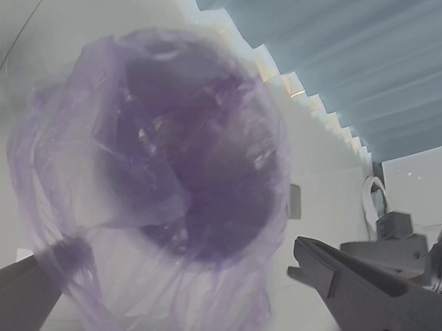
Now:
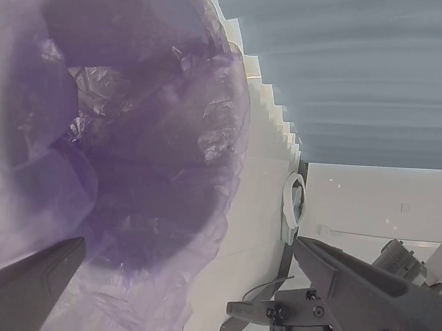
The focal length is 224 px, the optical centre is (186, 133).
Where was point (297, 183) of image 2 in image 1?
[375, 187]
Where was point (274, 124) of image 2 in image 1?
[334, 133]
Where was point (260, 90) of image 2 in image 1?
[308, 104]
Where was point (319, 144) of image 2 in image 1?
[384, 141]
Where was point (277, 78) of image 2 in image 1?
[319, 87]
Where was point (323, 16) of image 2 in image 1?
[338, 14]
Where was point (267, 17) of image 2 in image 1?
[289, 34]
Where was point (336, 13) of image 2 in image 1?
[349, 7]
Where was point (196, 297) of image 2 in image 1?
[287, 323]
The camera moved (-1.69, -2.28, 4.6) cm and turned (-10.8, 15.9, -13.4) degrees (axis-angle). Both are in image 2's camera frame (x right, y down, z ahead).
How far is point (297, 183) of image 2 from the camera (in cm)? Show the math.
Match in image 1: (375, 187)
Lens distortion: too large to triangulate
Depth ~ 159.1 cm
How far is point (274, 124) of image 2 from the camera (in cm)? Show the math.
Match in image 1: (334, 133)
Lens distortion: too large to triangulate
Depth ~ 117.0 cm
